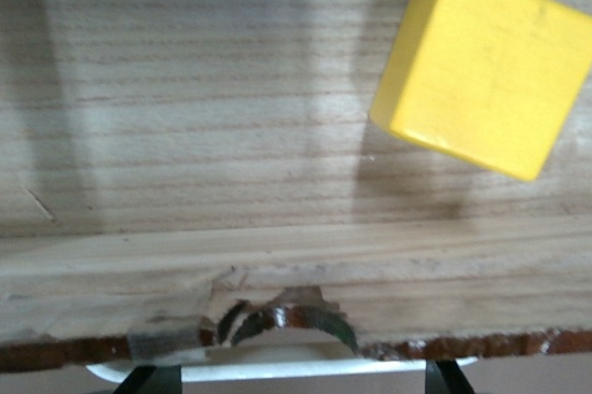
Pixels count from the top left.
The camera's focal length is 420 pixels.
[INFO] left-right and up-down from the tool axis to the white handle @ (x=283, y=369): Left 8 mm / down 1 mm.
